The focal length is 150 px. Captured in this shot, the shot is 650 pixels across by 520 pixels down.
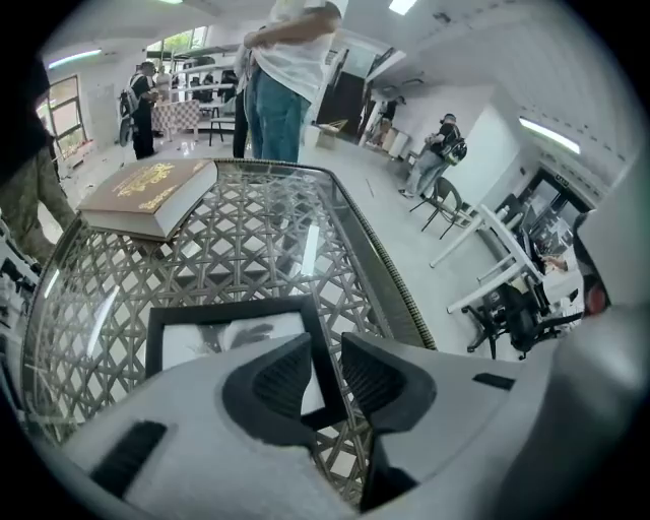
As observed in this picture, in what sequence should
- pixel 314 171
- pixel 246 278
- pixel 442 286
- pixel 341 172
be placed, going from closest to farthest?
pixel 246 278
pixel 314 171
pixel 442 286
pixel 341 172

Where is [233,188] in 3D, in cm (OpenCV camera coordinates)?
(-17.2, -13.1, 24.8)

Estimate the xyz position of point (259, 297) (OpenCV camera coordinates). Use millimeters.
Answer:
(-70, 41, 153)

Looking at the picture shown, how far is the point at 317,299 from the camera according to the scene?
172 millimetres

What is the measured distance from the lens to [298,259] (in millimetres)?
198

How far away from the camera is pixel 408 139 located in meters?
3.077

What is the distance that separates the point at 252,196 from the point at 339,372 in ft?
0.955

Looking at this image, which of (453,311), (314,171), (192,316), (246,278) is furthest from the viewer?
(453,311)

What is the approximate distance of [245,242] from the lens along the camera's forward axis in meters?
0.190

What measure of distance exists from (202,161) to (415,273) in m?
1.504

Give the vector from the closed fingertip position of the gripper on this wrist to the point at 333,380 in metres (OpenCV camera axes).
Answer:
(-0.001, 0.055, 0.005)

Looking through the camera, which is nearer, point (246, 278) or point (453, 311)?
point (246, 278)

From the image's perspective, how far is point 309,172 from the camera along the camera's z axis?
0.353m

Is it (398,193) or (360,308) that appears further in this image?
(398,193)

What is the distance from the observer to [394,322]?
17.6 cm

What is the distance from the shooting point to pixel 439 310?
107.8 cm

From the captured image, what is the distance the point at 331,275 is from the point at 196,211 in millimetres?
229

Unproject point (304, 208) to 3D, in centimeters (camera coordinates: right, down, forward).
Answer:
(-3.8, -8.9, 26.8)

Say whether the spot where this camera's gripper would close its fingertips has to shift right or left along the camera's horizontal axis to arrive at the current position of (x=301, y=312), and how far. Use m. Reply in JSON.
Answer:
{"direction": "left", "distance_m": 0.031}

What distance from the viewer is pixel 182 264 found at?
0.143m

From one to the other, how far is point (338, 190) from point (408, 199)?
102.40 inches

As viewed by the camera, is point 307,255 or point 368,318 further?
point 307,255

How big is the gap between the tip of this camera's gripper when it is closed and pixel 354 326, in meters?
0.063

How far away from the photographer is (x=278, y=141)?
0.509 m

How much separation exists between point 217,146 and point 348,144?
255.1cm

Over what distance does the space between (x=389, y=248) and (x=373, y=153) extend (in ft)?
9.290

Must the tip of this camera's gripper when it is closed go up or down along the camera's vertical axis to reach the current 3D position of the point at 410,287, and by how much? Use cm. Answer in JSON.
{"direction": "down", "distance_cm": 18.9}
